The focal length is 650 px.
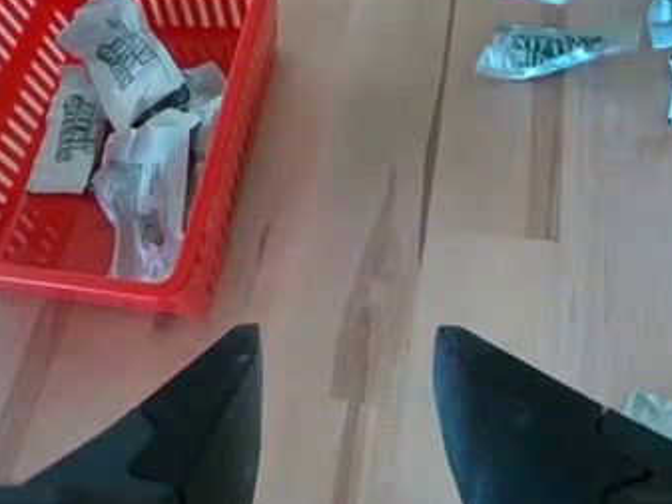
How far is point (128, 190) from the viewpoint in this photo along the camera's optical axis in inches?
8.38

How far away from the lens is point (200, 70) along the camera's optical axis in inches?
9.15

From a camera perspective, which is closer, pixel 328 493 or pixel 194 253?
pixel 194 253

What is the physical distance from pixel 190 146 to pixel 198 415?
0.162m

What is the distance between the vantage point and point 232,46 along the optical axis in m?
0.266

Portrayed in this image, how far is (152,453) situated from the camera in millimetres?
63

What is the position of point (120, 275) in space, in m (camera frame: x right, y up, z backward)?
(-0.073, -0.008, -0.214)

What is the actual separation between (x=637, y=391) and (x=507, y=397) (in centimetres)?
13.7

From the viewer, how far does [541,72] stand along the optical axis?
24.6 cm

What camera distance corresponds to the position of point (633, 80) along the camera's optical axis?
0.244m

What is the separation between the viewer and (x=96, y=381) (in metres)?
0.213

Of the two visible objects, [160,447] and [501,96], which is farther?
[501,96]

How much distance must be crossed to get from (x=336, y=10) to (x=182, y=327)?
150 mm

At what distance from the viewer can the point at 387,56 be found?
0.261 m

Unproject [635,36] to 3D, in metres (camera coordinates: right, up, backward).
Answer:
(0.114, 0.082, -0.253)

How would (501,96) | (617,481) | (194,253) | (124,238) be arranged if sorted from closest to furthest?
1. (617,481)
2. (194,253)
3. (124,238)
4. (501,96)

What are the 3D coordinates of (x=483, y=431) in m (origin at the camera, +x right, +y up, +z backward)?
(0.019, -0.024, -0.087)

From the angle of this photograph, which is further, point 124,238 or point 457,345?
point 124,238

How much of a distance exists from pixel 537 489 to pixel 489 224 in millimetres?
159

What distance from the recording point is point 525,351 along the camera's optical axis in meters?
0.205

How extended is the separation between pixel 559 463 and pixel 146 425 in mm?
44

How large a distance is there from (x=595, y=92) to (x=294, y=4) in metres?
0.129

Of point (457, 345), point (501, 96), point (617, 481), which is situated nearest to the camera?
point (617, 481)
